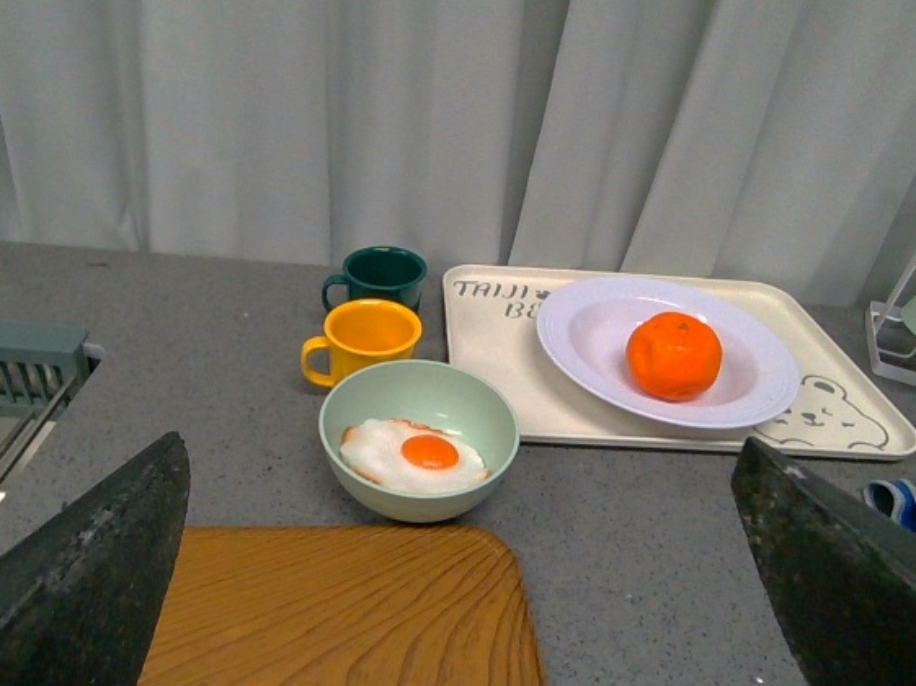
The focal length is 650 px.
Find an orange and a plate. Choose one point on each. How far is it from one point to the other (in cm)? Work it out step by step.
Orange: pixel (675, 356), depth ≈ 52.4 cm
Plate: pixel (740, 396), depth ≈ 56.1 cm
Offset across the image ≈ 8.1 cm
Depth offset = 56.1 - 52.4 = 3.7 cm
Total distance = √(offset across the image² + depth offset²) = √(8.1² + 3.7²) = 8.9 cm
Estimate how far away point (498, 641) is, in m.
0.352
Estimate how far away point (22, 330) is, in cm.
59.1
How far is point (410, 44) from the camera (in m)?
0.597
